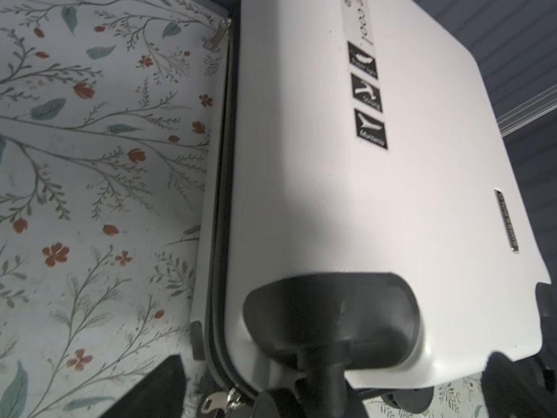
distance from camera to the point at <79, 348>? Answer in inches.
It's about 10.5 in away.

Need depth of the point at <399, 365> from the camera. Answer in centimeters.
The camera is 15.5 cm from the point at <399, 365>.

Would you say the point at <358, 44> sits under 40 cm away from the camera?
yep

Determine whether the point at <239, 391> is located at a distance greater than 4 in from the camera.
yep

